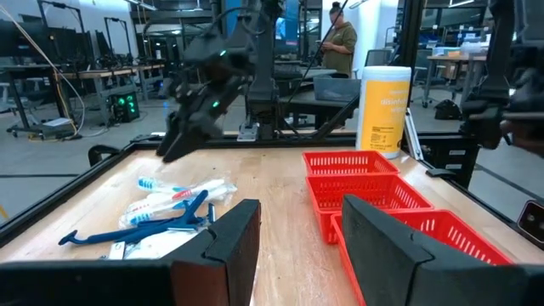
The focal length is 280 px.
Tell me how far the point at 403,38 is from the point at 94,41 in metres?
4.580

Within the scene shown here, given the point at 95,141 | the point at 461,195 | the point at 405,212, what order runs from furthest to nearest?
1. the point at 95,141
2. the point at 461,195
3. the point at 405,212

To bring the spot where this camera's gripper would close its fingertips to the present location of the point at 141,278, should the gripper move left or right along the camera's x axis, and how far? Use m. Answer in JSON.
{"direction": "left", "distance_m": 0.027}

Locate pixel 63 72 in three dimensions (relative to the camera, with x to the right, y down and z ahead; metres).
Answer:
(-2.724, -1.073, 3.515)

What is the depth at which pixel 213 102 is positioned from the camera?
47.3 centimetres

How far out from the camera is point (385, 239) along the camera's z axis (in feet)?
0.236

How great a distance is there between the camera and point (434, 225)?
34.0cm

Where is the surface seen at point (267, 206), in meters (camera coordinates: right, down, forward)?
(-0.012, 0.085, 0.465)

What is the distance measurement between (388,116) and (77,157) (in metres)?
3.241

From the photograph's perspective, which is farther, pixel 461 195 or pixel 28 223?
pixel 461 195

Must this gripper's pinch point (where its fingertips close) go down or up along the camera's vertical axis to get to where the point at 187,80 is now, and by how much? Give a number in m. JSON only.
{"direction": "up", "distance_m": 0.144}

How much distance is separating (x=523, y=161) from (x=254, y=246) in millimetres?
3321

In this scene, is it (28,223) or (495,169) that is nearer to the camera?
(28,223)

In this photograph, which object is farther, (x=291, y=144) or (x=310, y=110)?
(x=310, y=110)

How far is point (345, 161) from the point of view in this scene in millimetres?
548

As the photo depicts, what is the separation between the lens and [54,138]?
11.435 ft

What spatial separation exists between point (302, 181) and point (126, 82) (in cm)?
480.3

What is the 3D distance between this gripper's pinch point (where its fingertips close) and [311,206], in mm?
364

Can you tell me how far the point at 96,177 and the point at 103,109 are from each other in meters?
3.689

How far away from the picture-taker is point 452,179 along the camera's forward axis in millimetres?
546

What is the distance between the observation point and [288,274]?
1.053 feet

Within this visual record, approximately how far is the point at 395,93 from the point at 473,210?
28.0cm

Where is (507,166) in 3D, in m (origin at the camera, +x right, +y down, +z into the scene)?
(2.054, 0.092, 2.405)

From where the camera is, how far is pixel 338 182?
450 mm

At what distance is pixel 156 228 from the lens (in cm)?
38.2

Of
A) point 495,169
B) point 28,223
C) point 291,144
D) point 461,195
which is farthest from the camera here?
point 495,169

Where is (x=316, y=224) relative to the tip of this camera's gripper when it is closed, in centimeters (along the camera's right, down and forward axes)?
(5.3, 8.4, 30.3)
